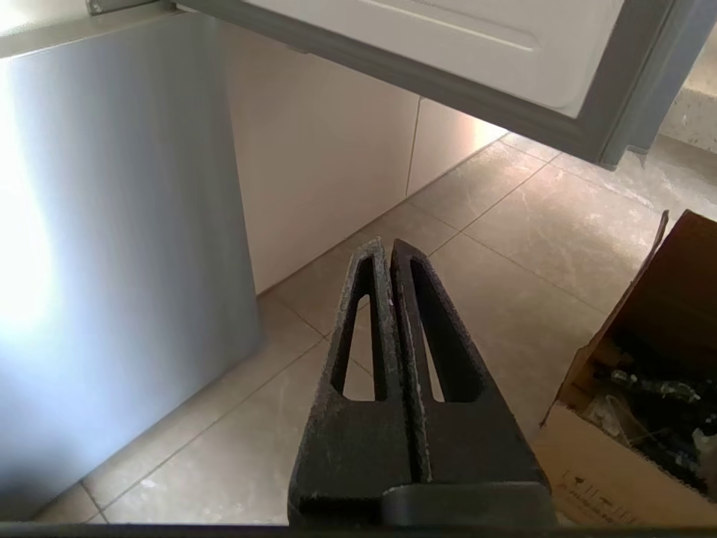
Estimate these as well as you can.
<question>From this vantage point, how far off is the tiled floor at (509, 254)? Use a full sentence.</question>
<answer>The distance from the camera to the tiled floor at (509, 254) is 55.7 in.</answer>
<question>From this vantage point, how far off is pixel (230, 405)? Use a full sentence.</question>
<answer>The distance from the camera to pixel (230, 405) is 41.4 in.</answer>
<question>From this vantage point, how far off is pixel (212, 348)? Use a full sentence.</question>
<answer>The distance from the camera to pixel (212, 348) is 39.9 in.</answer>
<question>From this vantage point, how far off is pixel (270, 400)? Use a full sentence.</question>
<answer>The distance from the camera to pixel (270, 400) is 41.8 in.</answer>
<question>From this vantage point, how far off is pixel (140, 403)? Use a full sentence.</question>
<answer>The distance from the camera to pixel (140, 403) is 36.7 in.</answer>
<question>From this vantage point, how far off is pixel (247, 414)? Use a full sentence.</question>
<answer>The distance from the camera to pixel (247, 414) is 40.9 in.</answer>
